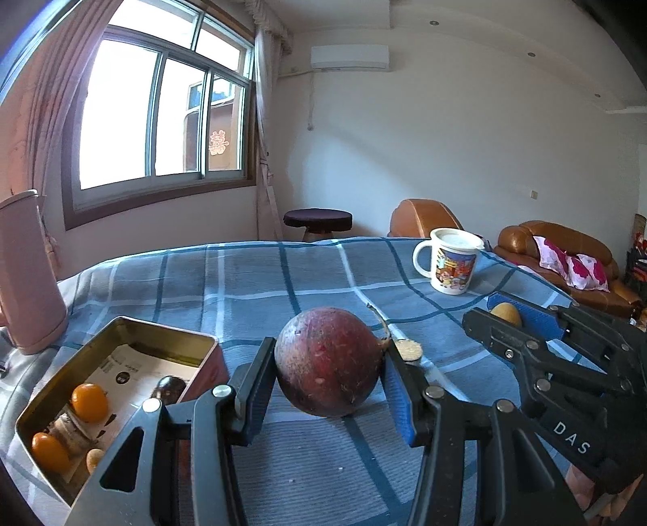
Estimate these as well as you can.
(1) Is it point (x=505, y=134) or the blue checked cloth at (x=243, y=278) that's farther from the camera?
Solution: point (x=505, y=134)
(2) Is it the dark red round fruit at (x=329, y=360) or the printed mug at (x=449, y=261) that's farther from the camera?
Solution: the printed mug
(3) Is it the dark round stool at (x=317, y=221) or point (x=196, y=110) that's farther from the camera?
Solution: the dark round stool at (x=317, y=221)
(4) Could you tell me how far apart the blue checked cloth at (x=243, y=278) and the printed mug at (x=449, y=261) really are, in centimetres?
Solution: 33.4cm
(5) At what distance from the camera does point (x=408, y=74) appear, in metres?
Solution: 1.788m
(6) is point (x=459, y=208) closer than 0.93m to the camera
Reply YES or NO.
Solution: NO
